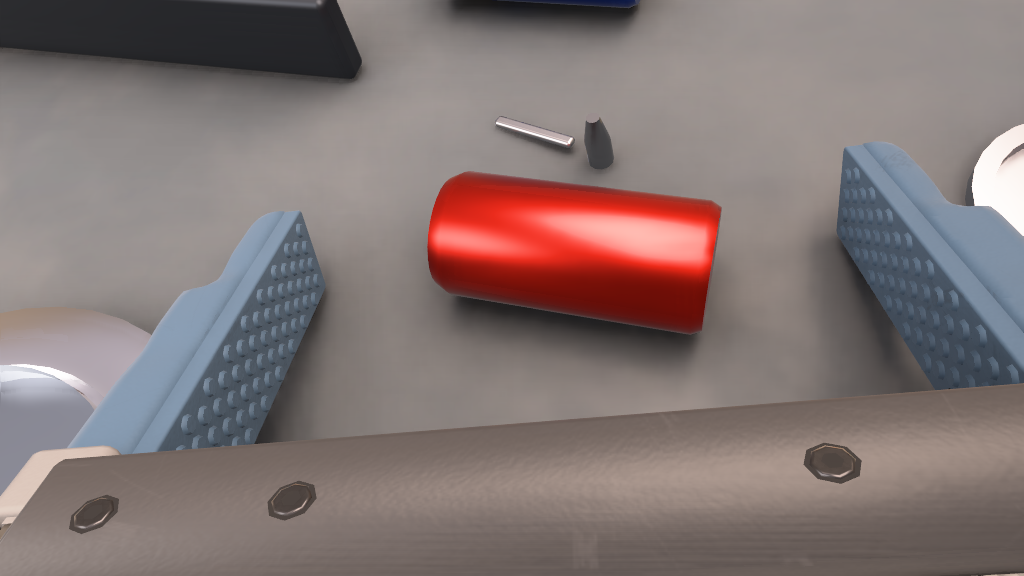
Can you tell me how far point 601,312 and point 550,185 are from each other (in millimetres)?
27

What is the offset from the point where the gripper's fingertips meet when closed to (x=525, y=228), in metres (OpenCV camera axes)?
(-0.009, 0.003, -0.019)

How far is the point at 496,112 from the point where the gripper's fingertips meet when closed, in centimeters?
4.6

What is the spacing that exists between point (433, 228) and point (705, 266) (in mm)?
52

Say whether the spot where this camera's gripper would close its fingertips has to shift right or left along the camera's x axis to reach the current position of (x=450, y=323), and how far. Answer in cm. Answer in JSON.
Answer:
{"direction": "left", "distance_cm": 2.5}

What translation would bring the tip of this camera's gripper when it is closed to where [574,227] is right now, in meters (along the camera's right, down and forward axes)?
(0.000, 0.003, -0.021)

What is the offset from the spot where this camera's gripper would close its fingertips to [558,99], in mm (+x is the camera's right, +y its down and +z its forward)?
(0, -33, 30)

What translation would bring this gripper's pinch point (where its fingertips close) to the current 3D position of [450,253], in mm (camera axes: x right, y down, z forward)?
(-23, 8, -15)

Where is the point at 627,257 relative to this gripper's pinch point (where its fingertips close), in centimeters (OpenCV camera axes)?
(0.9, 0.9, -2.4)

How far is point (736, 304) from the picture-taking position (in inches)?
6.18

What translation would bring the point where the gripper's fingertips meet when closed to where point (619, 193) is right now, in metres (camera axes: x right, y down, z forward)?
(0.009, -0.004, -0.017)

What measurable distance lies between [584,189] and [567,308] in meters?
0.023

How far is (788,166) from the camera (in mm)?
172

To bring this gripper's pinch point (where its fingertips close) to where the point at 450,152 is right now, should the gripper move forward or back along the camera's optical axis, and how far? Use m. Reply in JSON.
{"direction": "forward", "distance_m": 0.026}

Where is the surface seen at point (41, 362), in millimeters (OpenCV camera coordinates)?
(-100, 16, 163)

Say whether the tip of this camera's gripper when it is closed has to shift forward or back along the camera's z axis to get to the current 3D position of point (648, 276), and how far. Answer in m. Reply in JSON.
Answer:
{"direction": "back", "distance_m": 0.025}

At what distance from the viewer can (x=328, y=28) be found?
0.192 m

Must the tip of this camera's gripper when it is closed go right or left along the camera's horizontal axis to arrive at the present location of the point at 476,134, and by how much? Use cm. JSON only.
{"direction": "left", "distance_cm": 2.0}

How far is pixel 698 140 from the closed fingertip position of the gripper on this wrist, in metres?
0.041

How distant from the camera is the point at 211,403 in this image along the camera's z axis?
120 millimetres
